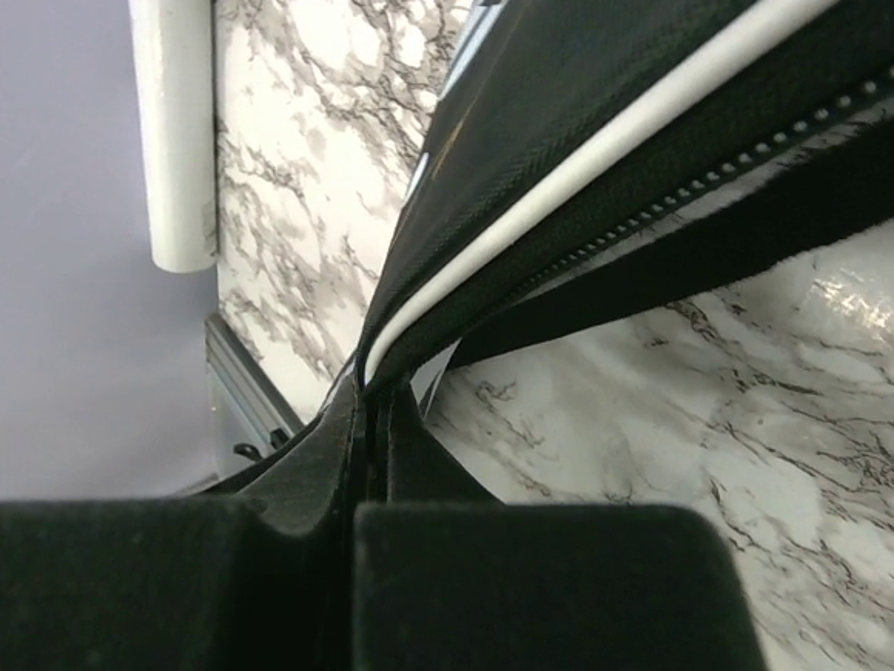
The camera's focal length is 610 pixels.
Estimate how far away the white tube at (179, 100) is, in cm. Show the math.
True size ≈ 6.1 cm
Endpoints: (139, 102), (212, 100)
Apparent size = √((212 - 139)² + (102 - 100)²) = 73 px
Distance = focal length · true size / apparent size = 610 · 6.1 / 73 = 51.0 cm
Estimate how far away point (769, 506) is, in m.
0.224
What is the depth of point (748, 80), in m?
0.061
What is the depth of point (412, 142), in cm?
34.2
